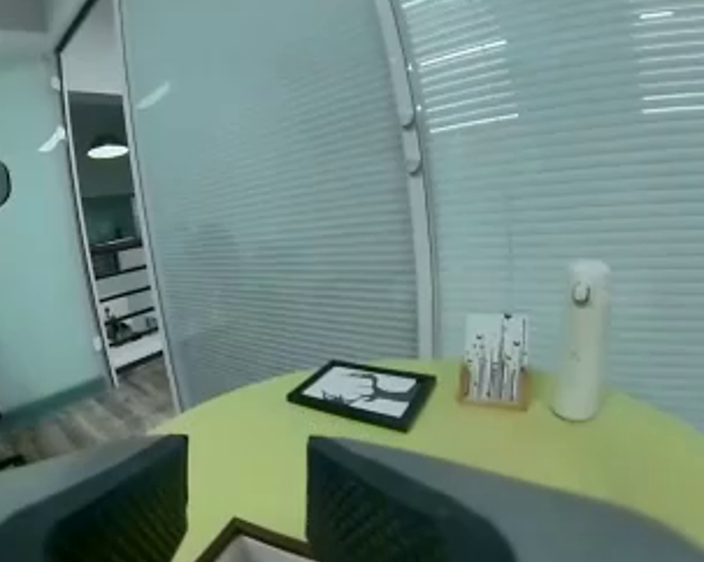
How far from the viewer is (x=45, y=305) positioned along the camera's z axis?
1267 millimetres

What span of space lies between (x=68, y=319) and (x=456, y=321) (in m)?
1.749

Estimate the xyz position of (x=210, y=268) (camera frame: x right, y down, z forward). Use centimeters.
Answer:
(-41.3, -3.7, 97.1)

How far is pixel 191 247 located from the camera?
3.240 feet

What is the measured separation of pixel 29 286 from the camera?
119.0cm

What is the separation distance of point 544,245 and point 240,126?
71.7 centimetres

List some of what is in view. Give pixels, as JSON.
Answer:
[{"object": "yellow table", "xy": [612, 470]}]

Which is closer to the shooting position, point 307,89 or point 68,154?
point 307,89

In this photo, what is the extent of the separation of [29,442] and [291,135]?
1740mm

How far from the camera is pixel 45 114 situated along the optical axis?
1184mm

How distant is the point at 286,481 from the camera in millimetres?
368

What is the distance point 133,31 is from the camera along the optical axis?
34.64 inches

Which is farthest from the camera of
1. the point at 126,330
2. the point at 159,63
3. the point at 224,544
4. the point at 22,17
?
the point at 126,330

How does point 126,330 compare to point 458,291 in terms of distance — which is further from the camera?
point 126,330

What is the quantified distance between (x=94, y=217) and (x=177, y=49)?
1.340 m

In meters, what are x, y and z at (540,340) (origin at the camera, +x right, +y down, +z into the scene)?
(0.352, 0.108, 0.652)

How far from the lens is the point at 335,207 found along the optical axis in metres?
0.760

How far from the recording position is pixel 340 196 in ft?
2.461
